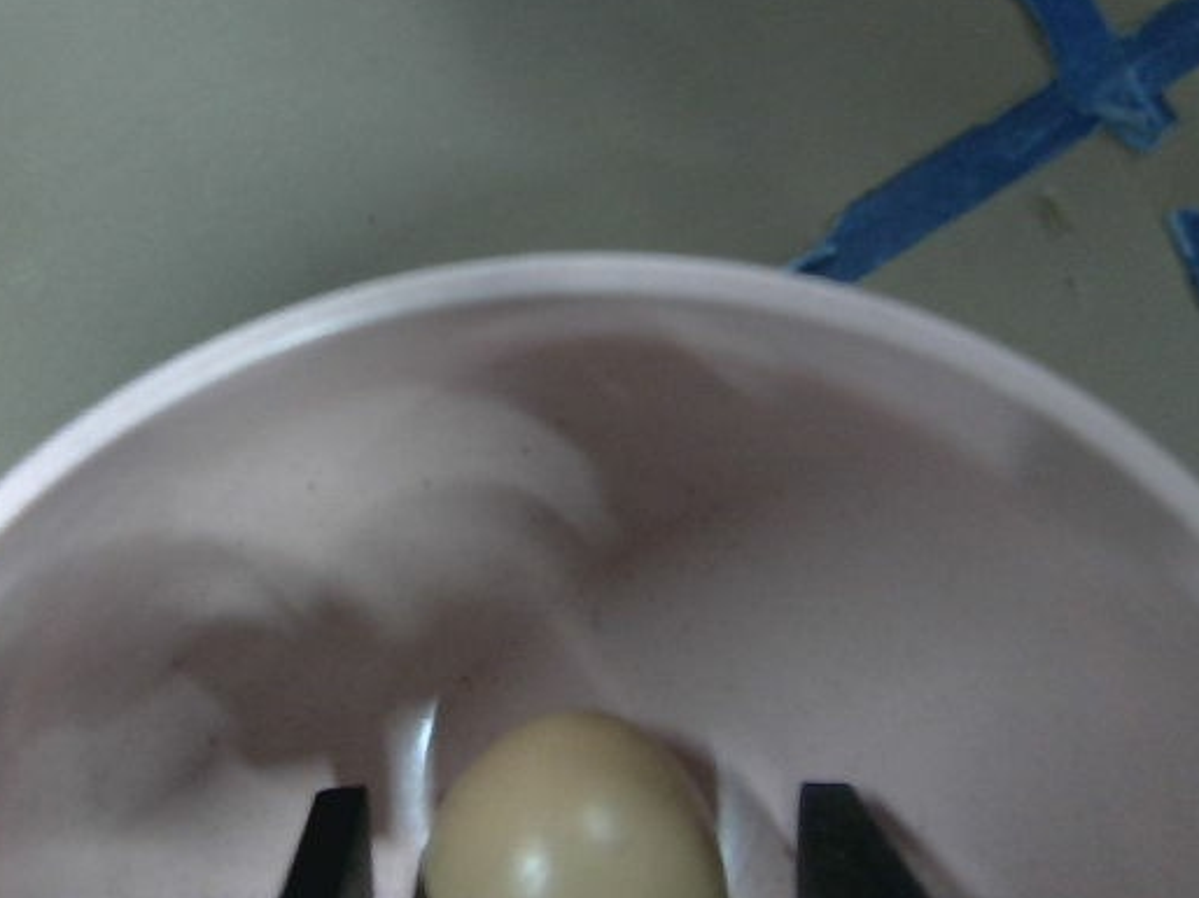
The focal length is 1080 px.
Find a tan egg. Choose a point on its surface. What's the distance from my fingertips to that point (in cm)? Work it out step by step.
Where the fingertips would meet: at (579, 843), depth ≈ 16.0 cm
Tan egg: at (572, 875), depth ≈ 12.7 cm
Ahead = object depth − fingertip depth = 12.7 − 16.0 = -3.3 cm
Right of the fingertips ≈ -0.3 cm
Down from the fingertips ≈ -0.8 cm
Total distance = √(ahead² + right² + down²) = √((-3.3)² + (-0.3)² + (-0.8)²) = 3.4 cm
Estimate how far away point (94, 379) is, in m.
0.159
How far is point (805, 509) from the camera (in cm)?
14.6
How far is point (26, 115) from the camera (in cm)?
15.4
